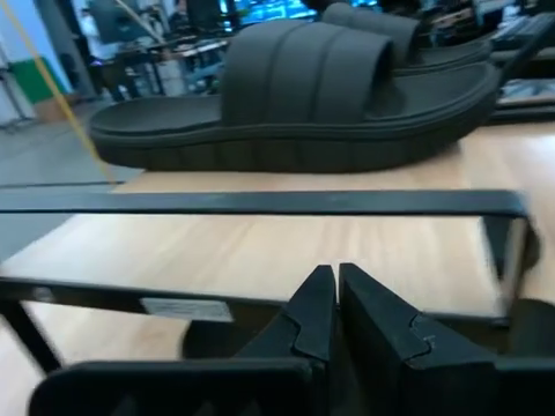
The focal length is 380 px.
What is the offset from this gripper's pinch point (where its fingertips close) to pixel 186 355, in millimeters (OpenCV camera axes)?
(-80, 85, 159)

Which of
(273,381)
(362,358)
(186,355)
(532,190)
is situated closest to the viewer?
(273,381)

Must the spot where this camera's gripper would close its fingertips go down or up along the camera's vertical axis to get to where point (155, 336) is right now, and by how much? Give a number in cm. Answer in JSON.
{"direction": "down", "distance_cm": 8.4}

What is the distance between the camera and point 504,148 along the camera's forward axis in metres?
0.450

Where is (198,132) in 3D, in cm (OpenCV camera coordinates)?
(-7.5, -7.3, 36.5)

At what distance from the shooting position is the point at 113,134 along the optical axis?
0.390 m

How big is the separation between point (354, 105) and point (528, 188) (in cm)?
21.1

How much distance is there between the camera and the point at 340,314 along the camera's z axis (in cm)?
9.6

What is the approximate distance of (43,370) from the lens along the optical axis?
0.772 feet

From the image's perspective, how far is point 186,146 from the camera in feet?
1.219

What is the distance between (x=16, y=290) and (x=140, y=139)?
0.724 feet

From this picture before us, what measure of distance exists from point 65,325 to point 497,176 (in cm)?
45.7

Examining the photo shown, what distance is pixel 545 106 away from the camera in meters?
0.513

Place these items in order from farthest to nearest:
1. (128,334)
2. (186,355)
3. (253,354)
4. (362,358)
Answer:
(128,334) → (186,355) → (362,358) → (253,354)

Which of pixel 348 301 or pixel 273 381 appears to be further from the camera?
pixel 348 301

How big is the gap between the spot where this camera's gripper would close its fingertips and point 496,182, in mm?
361

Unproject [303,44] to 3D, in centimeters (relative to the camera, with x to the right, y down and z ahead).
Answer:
(2.4, -14.9, 34.1)

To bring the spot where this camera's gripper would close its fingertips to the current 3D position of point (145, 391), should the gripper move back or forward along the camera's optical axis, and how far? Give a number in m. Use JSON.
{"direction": "back", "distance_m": 0.073}

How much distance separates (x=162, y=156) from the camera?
1.262 ft

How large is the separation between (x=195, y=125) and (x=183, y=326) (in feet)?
0.610

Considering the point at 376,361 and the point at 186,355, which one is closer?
the point at 376,361

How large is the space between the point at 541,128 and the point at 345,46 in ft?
1.069

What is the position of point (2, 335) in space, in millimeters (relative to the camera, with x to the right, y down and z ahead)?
(-246, 115, 345)

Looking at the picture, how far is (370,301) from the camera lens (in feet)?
0.257

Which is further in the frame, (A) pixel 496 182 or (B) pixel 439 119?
(A) pixel 496 182

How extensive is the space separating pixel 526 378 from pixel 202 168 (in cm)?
36.7

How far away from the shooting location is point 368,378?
0.075 m
